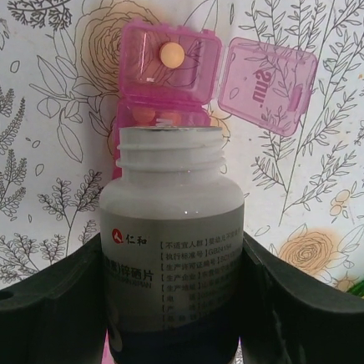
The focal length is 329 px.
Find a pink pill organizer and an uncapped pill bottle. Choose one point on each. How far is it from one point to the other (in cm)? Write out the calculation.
Pink pill organizer: pixel (137, 50), depth ≈ 13.2 cm
Uncapped pill bottle: pixel (170, 229), depth ≈ 9.3 cm
Offset across the image ≈ 6.9 cm
Depth offset = 13.2 - 9.3 = 3.9 cm
Straight-line distance = √(offset across the image² + depth offset²) = √(6.9² + 3.9²) = 7.9 cm
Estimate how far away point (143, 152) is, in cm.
9.6
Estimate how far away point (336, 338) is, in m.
0.051
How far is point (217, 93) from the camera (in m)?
0.156
